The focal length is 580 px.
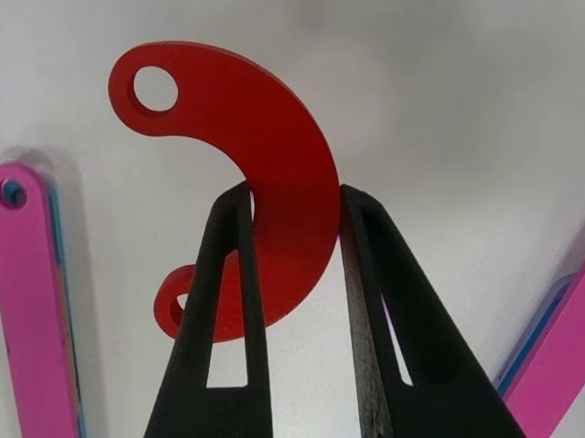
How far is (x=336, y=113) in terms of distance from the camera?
0.564 ft

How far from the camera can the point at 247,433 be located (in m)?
0.072

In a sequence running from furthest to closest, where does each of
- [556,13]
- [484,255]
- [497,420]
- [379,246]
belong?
[484,255]
[556,13]
[379,246]
[497,420]

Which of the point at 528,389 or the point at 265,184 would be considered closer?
the point at 265,184

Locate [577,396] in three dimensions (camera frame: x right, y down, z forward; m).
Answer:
(0.091, 0.057, 0.190)

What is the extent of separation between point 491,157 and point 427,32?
42 millimetres

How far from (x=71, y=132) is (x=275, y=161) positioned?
0.275 feet

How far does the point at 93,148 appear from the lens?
17.5 centimetres

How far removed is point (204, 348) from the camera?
0.086 meters

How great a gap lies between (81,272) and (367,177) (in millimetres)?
99

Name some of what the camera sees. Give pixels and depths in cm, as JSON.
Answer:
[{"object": "pink strip", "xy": [34, 331], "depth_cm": 18.5}, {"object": "red C-shaped curve", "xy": [262, 179], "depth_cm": 12.3}]

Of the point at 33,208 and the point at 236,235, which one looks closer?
the point at 236,235

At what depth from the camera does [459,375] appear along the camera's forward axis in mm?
81

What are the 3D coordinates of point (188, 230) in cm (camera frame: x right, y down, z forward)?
(-3.4, 0.4, 18.3)

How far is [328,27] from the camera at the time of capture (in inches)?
6.48

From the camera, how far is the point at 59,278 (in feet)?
0.602

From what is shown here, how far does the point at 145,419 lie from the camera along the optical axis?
0.679ft

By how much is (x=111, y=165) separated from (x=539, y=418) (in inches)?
6.35
